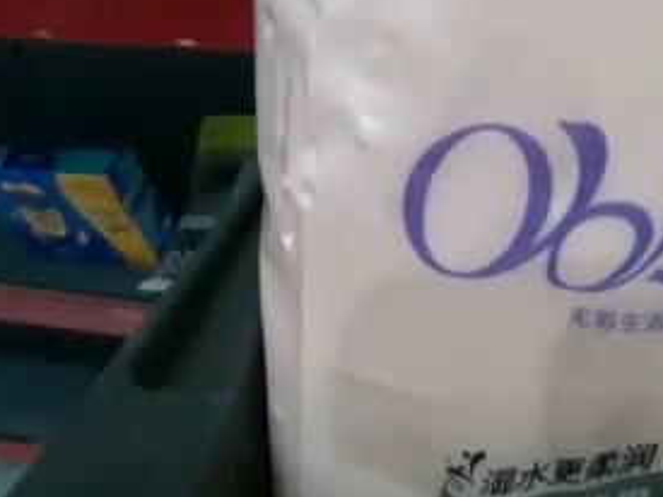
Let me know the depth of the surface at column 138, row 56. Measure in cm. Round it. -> ~108 cm
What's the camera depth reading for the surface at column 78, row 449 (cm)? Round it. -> ~8 cm
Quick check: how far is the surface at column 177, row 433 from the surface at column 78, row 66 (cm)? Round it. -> ~110 cm
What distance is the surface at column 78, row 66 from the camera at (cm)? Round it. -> ~110 cm
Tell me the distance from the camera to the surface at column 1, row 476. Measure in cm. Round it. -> ~136 cm
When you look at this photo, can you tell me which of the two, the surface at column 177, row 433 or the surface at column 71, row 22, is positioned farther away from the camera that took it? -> the surface at column 71, row 22
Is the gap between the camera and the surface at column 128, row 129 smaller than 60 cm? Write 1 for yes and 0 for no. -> 0
